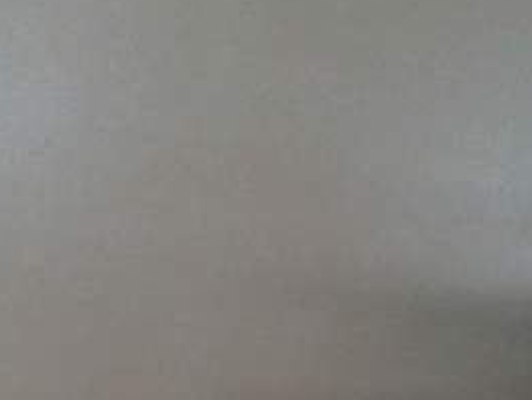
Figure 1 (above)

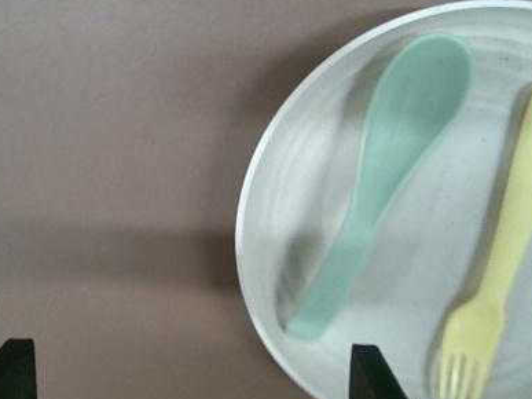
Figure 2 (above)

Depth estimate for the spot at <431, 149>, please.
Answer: About 23.4 cm
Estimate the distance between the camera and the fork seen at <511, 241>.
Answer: About 25.2 cm
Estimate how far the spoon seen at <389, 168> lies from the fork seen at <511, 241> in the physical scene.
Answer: About 6.9 cm
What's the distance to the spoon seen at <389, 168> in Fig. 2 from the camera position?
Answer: About 23.4 cm
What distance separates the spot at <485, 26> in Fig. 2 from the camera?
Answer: About 22.5 cm
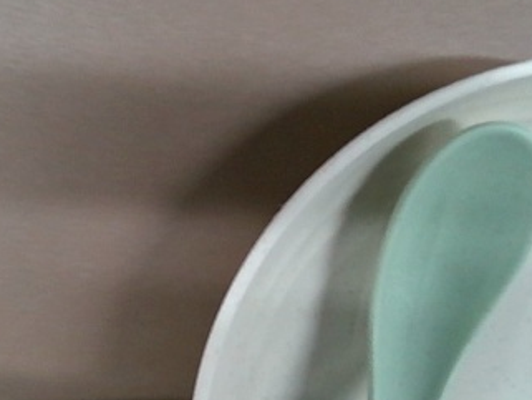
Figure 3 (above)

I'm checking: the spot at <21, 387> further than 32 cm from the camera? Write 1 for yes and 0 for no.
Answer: 0
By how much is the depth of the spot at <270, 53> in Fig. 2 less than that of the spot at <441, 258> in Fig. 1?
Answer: 37.8 cm
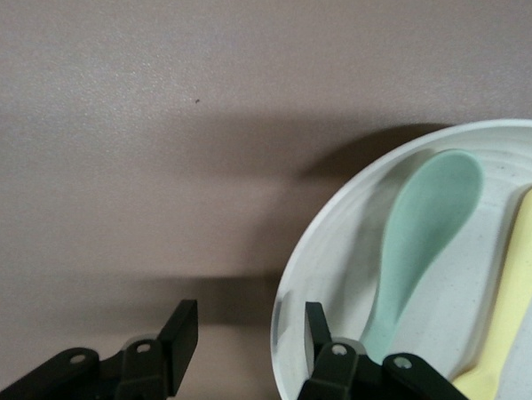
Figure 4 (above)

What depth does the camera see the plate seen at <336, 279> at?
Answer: About 17.8 cm
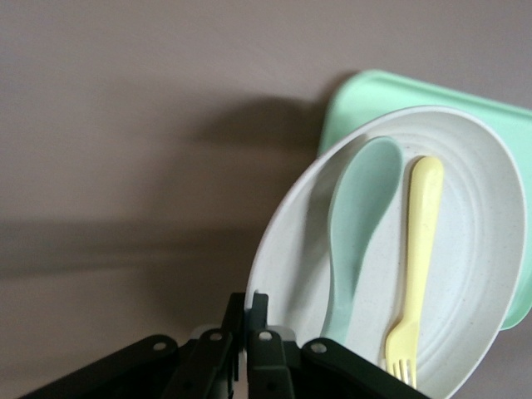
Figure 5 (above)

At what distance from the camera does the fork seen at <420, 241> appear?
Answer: About 19.3 cm
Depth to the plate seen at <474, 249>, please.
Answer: About 21.7 cm
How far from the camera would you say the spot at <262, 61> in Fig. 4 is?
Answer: About 15.3 cm
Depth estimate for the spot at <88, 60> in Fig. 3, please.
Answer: About 14.4 cm
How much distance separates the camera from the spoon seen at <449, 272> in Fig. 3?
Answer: About 15.6 cm
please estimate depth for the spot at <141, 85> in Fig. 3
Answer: About 14.7 cm
